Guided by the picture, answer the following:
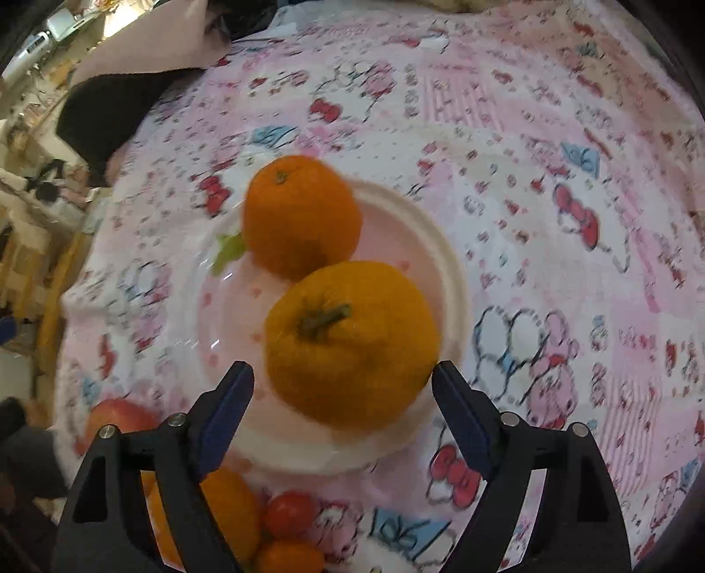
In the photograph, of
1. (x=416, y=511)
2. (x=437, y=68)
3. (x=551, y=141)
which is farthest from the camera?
(x=437, y=68)

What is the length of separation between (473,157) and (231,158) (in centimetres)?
24.0

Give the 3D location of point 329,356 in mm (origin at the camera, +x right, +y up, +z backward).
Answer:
(-4, -21, -89)

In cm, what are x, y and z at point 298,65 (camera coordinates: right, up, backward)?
(-6.3, 33.1, -28.8)

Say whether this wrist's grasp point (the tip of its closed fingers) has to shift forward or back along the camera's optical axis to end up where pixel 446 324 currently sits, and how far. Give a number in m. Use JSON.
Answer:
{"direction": "forward", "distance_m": 0.019}

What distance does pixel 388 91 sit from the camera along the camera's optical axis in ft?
0.804

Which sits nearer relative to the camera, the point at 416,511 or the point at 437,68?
the point at 416,511

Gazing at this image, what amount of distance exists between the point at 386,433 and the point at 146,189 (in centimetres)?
36.2

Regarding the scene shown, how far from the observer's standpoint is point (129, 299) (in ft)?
0.688

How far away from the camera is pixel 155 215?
0.779 ft

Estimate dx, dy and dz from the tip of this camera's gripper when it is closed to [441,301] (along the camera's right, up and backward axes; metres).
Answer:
(0.058, 0.031, -0.025)

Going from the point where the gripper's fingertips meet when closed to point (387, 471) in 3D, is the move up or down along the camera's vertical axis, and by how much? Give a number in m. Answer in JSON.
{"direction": "down", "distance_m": 0.073}

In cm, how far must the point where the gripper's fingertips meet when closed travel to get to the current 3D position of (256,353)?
8.0

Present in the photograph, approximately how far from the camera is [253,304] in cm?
19.3

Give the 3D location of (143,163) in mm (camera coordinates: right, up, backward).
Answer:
(-283, 185, -278)

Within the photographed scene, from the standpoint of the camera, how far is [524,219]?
0.549 ft

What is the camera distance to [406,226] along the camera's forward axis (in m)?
0.174

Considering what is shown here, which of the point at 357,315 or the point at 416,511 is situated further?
the point at 416,511

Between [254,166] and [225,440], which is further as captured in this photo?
[254,166]

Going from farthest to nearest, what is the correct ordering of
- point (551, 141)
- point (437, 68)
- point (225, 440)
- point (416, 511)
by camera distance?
point (437, 68) > point (551, 141) > point (416, 511) > point (225, 440)

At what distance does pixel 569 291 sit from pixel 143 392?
0.348m

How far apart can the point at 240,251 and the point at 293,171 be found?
0.313 feet

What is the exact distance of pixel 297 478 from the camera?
5.79 inches

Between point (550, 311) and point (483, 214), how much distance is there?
8.7 cm

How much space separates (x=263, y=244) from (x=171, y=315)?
12.9 cm

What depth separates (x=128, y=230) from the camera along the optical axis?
0.245 m

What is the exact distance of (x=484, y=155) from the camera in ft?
0.625
